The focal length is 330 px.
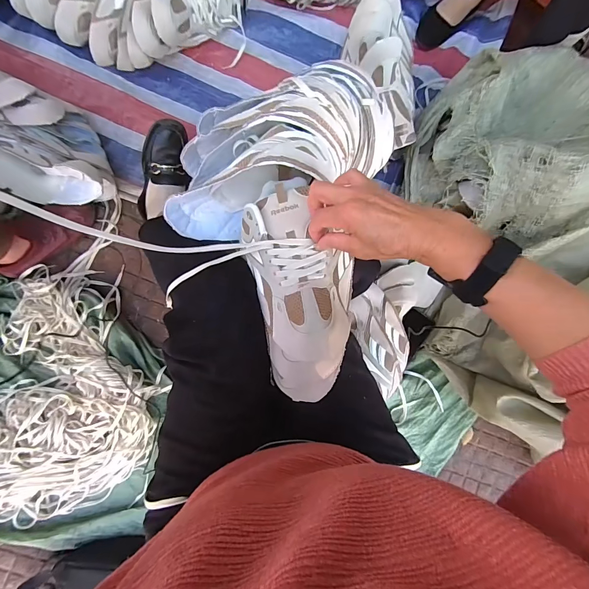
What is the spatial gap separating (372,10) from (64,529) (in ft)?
4.066

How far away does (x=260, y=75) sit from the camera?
2.665ft

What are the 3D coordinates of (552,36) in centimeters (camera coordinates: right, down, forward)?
(55.6, -55.5, 70.7)

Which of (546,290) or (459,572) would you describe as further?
(546,290)

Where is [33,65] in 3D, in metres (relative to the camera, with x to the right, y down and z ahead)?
(-0.588, -0.516, 0.739)

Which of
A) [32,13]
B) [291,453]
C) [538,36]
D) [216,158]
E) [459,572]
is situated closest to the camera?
[459,572]

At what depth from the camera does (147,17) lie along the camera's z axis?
2.108 feet

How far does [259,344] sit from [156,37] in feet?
2.212

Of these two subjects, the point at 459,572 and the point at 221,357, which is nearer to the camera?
the point at 459,572

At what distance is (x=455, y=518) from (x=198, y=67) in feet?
3.153

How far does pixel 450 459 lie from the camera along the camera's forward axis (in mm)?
841

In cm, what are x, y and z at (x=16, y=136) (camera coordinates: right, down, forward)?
(-51.5, -29.2, 60.9)

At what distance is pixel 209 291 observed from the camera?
41.2cm

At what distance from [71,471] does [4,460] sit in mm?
120

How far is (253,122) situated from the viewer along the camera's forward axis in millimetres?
422

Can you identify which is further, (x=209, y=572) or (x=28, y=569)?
(x=28, y=569)

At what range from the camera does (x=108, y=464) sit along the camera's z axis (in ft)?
2.367

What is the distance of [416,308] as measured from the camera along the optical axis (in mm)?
855

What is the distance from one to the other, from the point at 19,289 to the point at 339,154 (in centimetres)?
73.0

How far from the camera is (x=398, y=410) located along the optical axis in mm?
826

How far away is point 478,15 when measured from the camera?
864mm

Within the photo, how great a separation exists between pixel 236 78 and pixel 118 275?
56.0 centimetres

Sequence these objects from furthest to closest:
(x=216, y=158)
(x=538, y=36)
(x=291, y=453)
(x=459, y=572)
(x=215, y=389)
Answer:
(x=538, y=36) → (x=216, y=158) → (x=215, y=389) → (x=291, y=453) → (x=459, y=572)
